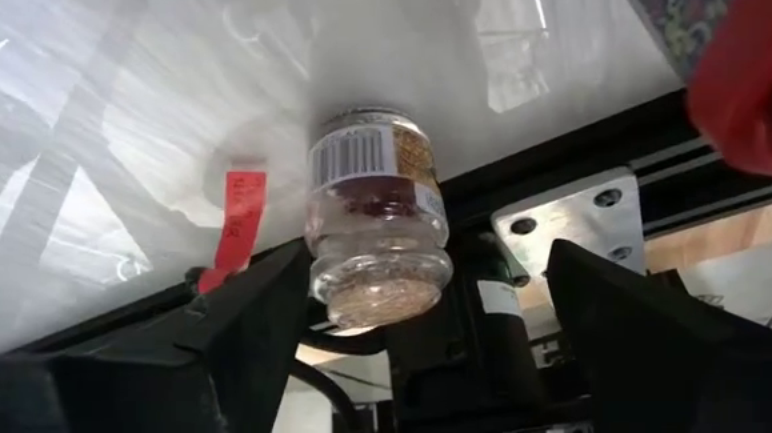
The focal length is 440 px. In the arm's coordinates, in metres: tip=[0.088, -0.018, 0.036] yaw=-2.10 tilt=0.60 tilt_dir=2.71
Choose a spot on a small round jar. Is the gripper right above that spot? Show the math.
Small round jar: at (378, 213)
Spot straight below the gripper: (428, 182)
Offset right in the picture ≈ -0.015 m
Offset up in the picture ≈ 0.002 m
Picture right, in the arm's axes = (cos(yaw), sin(yaw)) = (cos(-2.10), sin(-2.10)) = (-0.505, -0.863)
Picture up, in the arm's axes = (-sin(yaw), cos(yaw)) = (0.863, -0.505)
Move = offset right · picture right + offset up · picture up = -0.015 · (-0.505, -0.863) + 0.002 · (0.863, -0.505) = (0.009, 0.012) m
Goal = tip + move = (0.088, -0.018) + (0.009, 0.012) = (0.097, -0.006) m
Distance to move = √(0.009² + 0.012²) = 0.015 m
Lined up (within 0.02 m)? 0.015 < 0.02, so yes
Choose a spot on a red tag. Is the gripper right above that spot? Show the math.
Red tag: at (238, 220)
Spot straight below the gripper: (428, 182)
Offset right in the picture ≈ -0.067 m
Offset up in the picture ≈ -0.037 m
Picture right, in the arm's axes = (cos(yaw), sin(yaw)) = (cos(-2.10), sin(-2.10)) = (-0.505, -0.863)
Picture up, in the arm's axes = (-sin(yaw), cos(yaw)) = (0.863, -0.505)
Move = offset right · picture right + offset up · picture up = -0.067 · (-0.505, -0.863) + (-0.037) · (0.863, -0.505) = (0.002, 0.077) m
Goal = tip + move = (0.088, -0.018) + (0.002, 0.077) = (0.090, 0.059) m
Distance to move = √(0.002² + 0.077²) = 0.077 m
Lined up (within 0.02 m)? 0.077 ≥ 0.02, so no
